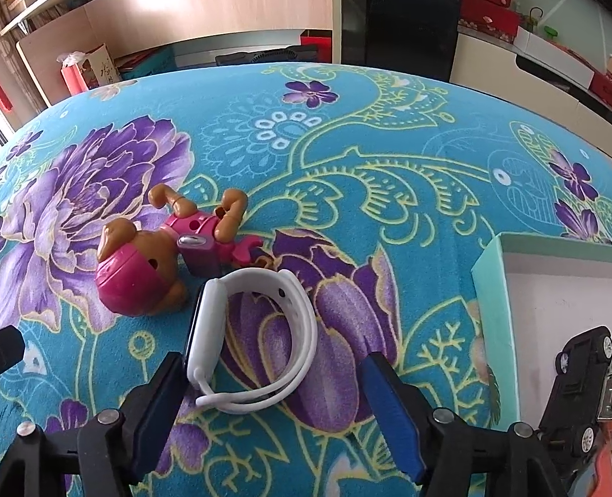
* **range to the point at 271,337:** 0.123 m
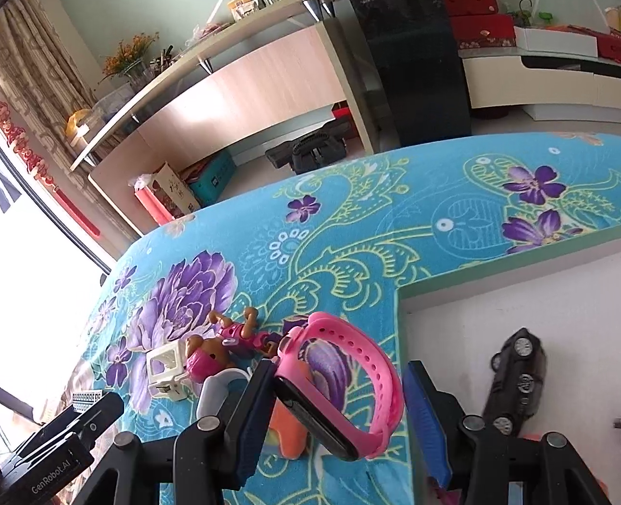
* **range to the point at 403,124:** 1.103 m
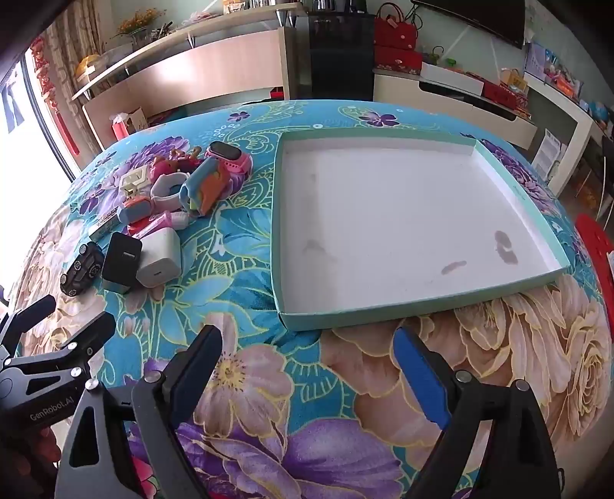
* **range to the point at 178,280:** 0.183 m
